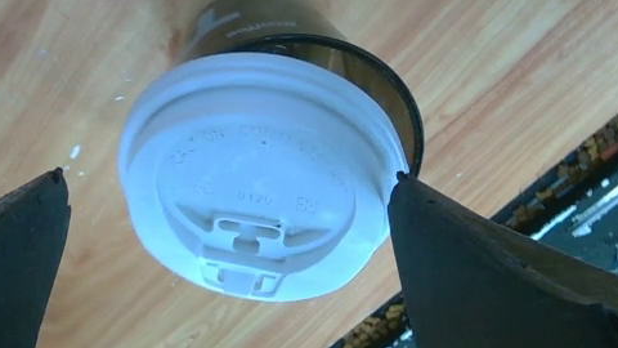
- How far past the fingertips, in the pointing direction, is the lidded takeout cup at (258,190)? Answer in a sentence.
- Counting only the direction the gripper points, the lidded takeout cup at (258,190) is ahead of the jaw tips by 0.3 inches.
